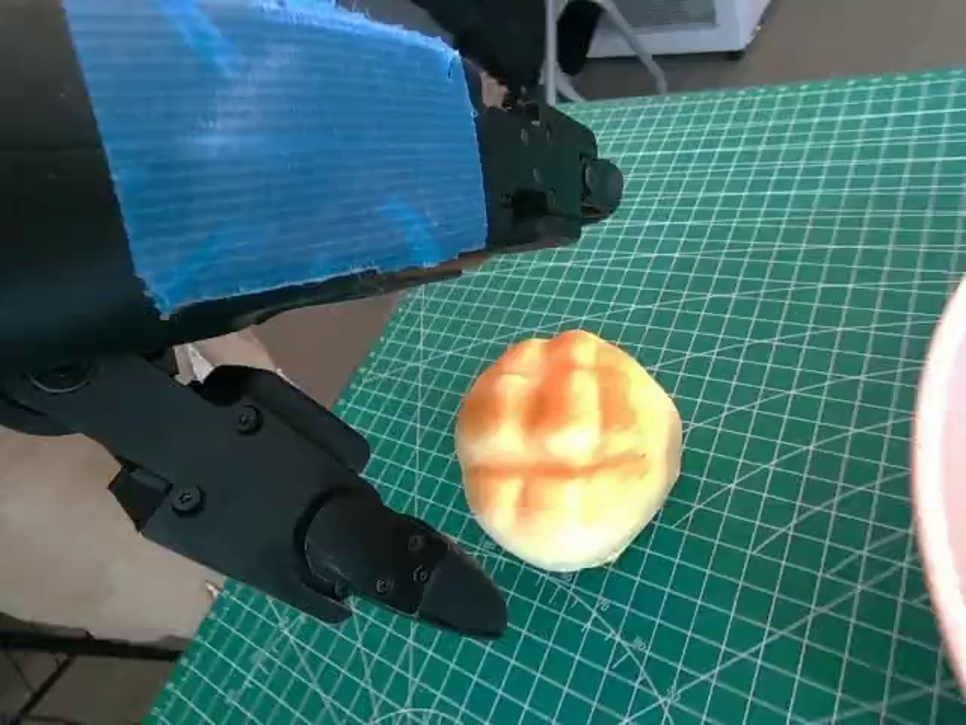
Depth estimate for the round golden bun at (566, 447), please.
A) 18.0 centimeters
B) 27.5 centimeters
A
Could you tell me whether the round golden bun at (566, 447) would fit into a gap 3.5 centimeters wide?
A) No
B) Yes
A
